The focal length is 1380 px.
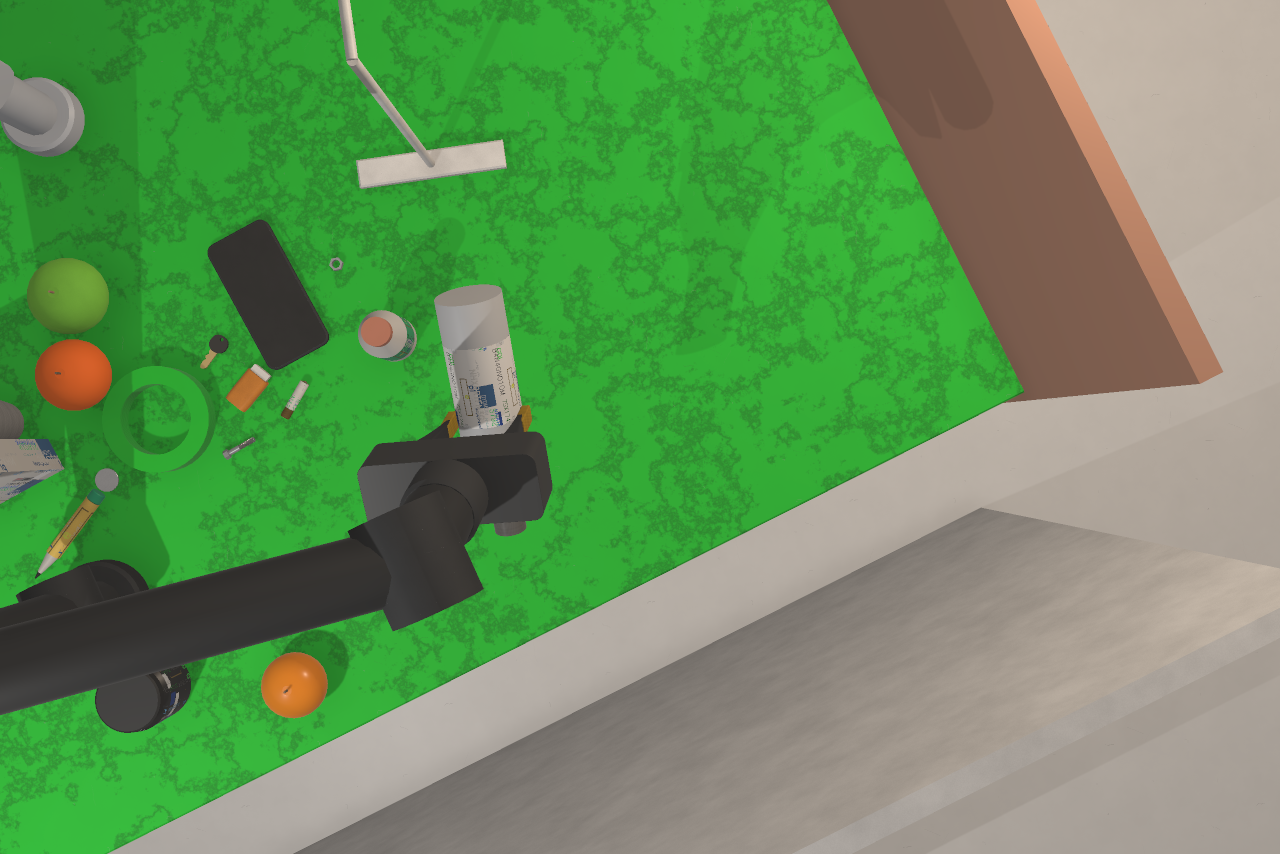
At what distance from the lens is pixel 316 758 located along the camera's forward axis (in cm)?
210.6

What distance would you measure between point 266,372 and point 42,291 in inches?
9.38

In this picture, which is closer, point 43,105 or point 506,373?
point 506,373

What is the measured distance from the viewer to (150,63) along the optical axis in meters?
1.508

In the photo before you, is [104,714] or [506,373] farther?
[104,714]

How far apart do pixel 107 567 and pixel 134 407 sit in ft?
0.574

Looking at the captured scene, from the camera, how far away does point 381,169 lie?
1.495 m

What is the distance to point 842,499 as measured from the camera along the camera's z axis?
6.919ft

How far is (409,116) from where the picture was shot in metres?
1.508

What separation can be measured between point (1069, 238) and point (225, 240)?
878mm

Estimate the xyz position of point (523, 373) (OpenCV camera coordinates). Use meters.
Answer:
(-0.127, -0.058, 1.505)

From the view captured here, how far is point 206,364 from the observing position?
150.2cm

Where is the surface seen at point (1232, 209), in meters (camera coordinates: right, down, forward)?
(0.904, -0.332, 2.112)

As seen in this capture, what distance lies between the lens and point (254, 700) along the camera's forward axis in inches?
59.15

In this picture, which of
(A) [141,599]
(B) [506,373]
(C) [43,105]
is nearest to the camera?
(A) [141,599]

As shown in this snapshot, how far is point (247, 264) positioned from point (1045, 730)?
0.953 meters

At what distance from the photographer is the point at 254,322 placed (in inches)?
58.96
